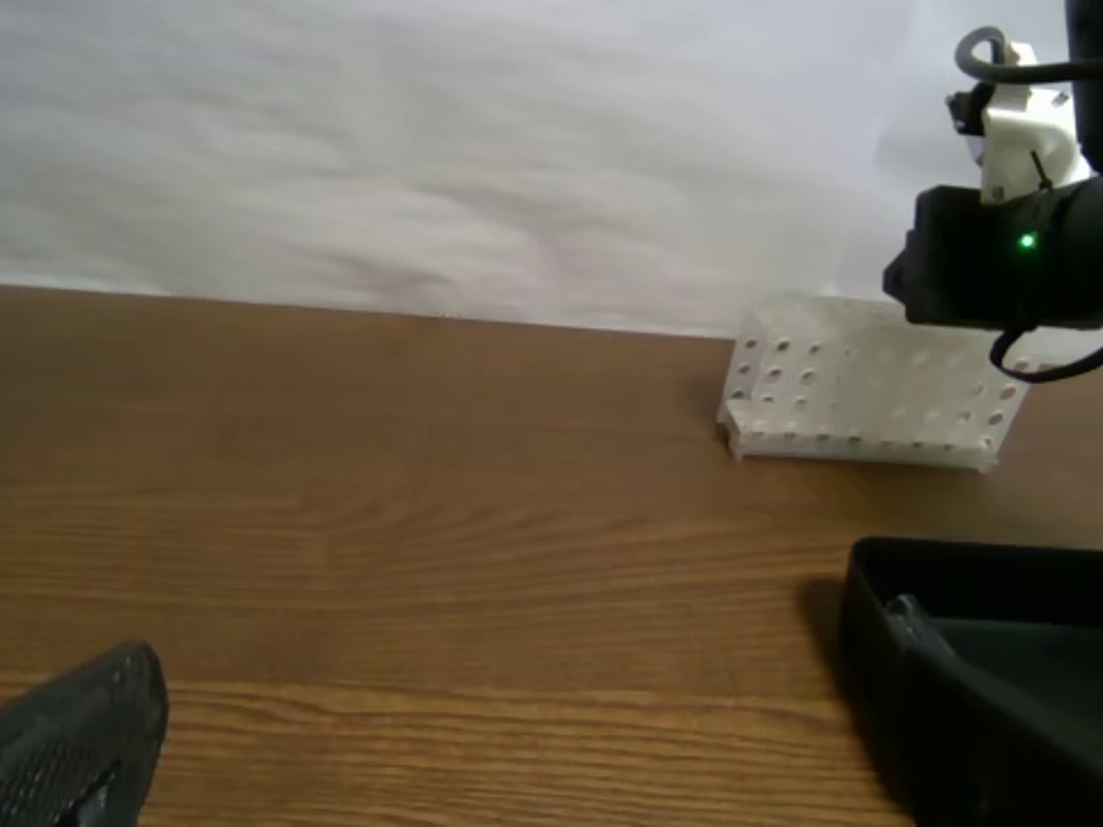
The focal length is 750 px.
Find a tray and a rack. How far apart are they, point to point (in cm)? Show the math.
Tray: at (1055, 667), depth: about 34.0 cm
Rack: at (872, 403), depth: about 46.9 cm
Offset across the image: about 12.7 cm
Depth offset = 46.9 - 34.0 = 12.9 cm
Distance = sqrt(offset across the image^2 + depth offset^2) = sqrt(12.7^2 + 12.9^2) = 18.1 cm
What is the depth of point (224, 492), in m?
0.402
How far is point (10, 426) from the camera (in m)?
0.437
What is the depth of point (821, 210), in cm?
59.2
